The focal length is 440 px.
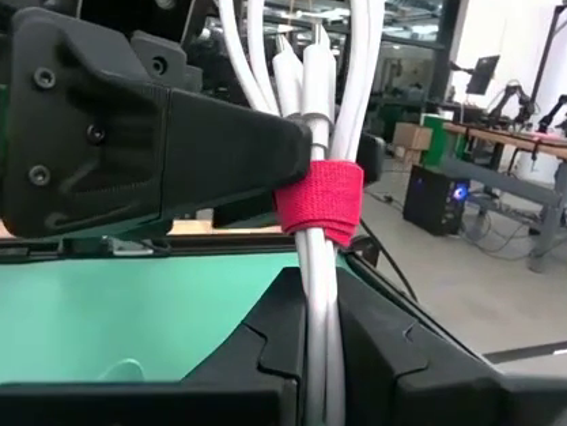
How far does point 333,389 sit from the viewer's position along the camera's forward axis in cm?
8.1

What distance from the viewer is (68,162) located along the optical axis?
11.2 cm

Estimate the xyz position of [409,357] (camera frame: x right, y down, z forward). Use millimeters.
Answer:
(18, 21, 64)

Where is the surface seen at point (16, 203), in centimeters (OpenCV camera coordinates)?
(-6.7, -0.2, 11.0)

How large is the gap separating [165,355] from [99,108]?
0.331 metres

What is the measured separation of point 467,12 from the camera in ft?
14.860

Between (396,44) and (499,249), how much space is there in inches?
113.36

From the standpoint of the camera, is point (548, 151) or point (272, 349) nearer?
point (272, 349)

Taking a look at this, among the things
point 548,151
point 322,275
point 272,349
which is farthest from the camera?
point 548,151

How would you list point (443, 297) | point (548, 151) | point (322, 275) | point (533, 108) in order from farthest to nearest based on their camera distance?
1. point (533, 108)
2. point (548, 151)
3. point (443, 297)
4. point (322, 275)

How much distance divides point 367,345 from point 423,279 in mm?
2582

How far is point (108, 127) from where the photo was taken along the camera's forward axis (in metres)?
0.110

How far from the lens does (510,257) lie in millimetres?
2982

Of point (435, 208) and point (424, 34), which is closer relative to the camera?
point (435, 208)

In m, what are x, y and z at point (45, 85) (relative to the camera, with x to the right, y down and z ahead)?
(-0.057, -0.031, 0.105)

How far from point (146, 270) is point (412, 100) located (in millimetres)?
5063

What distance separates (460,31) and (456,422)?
538.0 centimetres

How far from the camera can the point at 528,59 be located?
3.759 meters

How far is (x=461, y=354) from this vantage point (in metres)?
0.065

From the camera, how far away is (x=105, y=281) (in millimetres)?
502

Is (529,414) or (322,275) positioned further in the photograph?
(322,275)

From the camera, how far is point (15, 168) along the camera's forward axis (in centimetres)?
10.8

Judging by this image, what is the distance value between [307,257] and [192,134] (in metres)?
0.039
